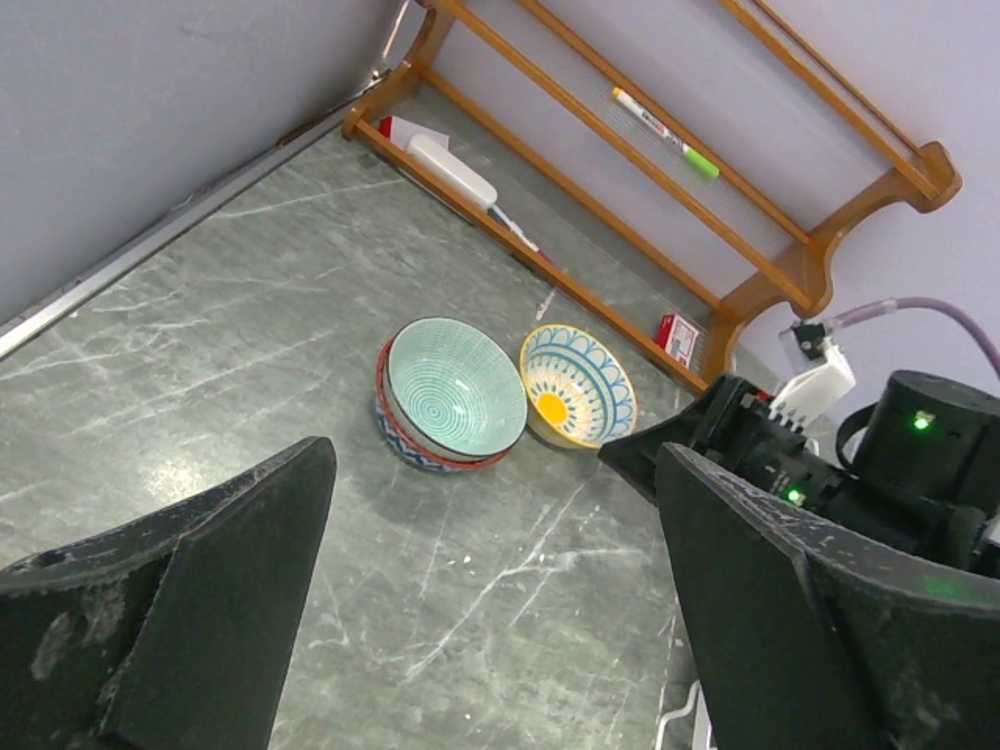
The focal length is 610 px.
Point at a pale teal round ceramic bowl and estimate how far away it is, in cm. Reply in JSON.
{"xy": [457, 383], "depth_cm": 46.2}
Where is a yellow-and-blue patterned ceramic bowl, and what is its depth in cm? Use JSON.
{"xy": [582, 394], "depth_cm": 57.5}
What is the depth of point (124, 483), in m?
0.35
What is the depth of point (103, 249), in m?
0.43
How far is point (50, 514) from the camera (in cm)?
32.8
